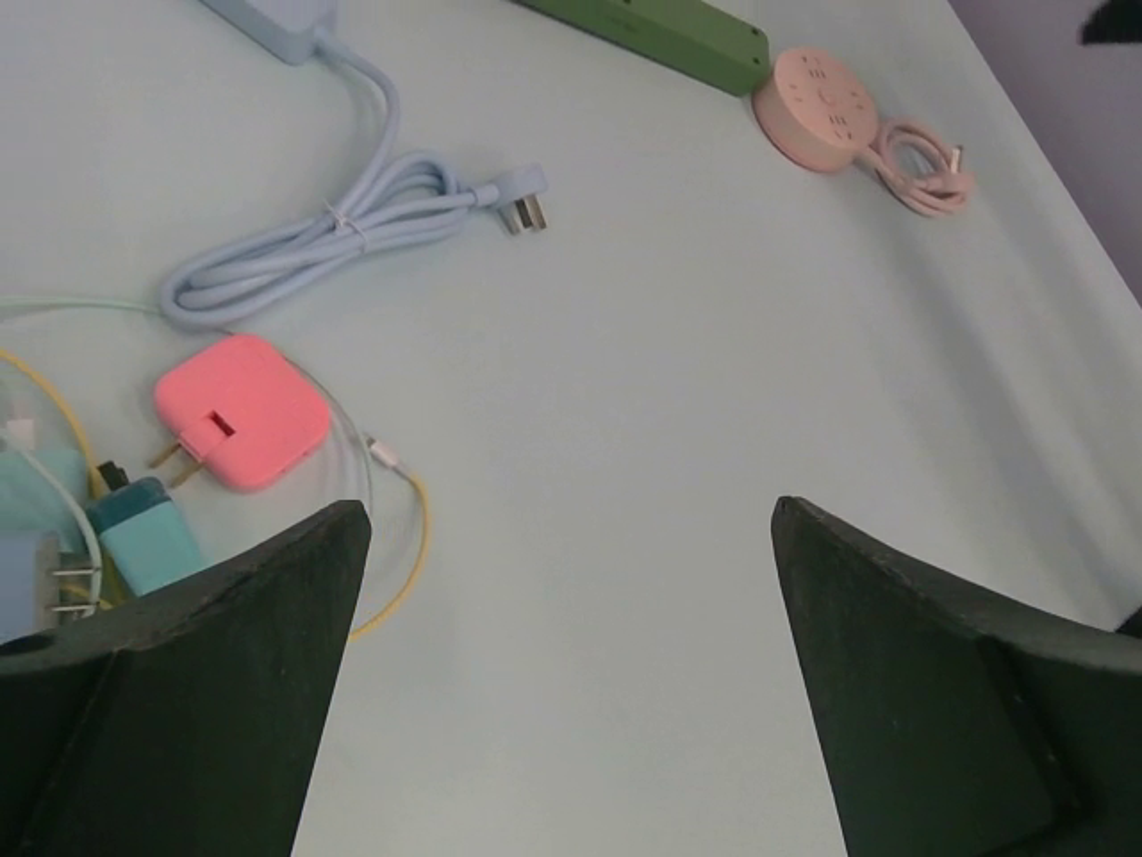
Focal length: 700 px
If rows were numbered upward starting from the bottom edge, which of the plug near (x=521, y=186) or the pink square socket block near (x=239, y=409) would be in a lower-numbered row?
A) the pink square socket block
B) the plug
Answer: A
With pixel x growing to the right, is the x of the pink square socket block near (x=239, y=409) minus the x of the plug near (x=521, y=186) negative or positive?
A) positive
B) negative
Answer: B
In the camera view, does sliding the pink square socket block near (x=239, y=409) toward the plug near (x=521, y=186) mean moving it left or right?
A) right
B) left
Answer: A
